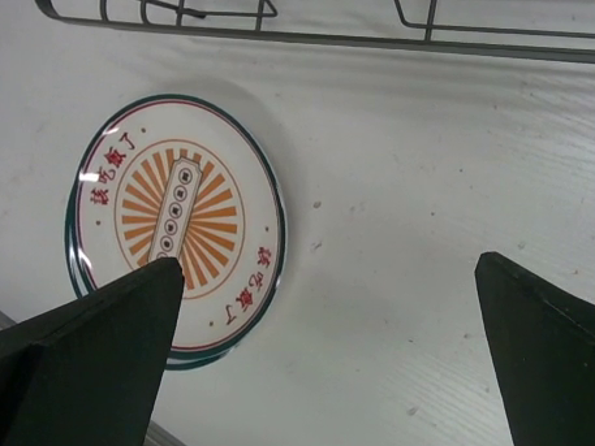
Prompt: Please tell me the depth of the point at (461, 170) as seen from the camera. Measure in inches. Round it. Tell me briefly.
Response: The camera sees the point at (461, 170) at a depth of 12 in.

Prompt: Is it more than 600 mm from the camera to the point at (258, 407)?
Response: No

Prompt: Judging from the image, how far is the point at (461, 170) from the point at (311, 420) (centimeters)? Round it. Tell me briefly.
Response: Measured in 3D, the distance from the point at (461, 170) to the point at (311, 420) is 19 cm.

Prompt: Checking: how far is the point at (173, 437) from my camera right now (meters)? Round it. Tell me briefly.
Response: Measured from the camera, the point at (173, 437) is 0.40 m away.

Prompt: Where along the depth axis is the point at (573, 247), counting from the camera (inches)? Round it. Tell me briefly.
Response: Measured from the camera, the point at (573, 247) is 11 in away.

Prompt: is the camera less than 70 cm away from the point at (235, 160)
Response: Yes

